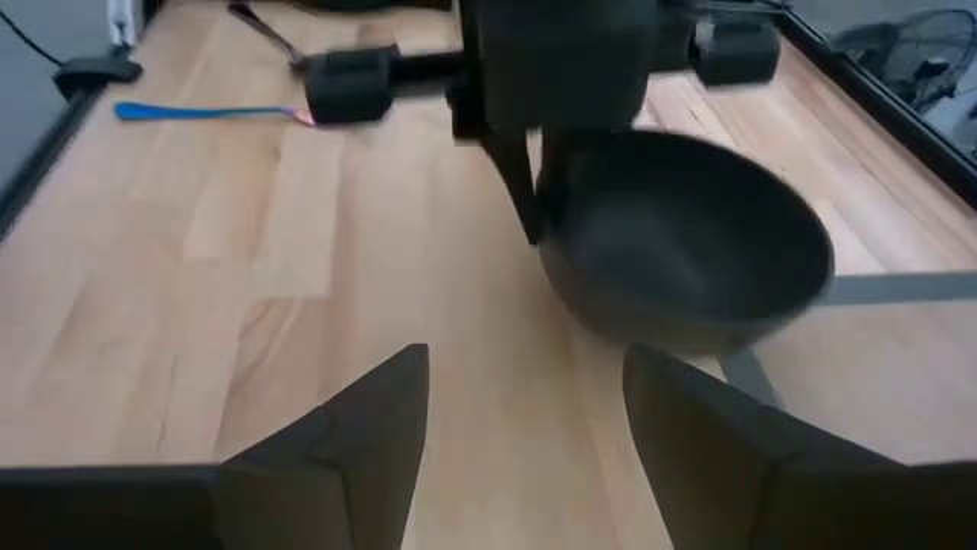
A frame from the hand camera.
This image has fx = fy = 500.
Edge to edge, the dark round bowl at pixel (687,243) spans 14.7 cm.
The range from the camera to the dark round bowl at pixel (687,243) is 30.0 cm.
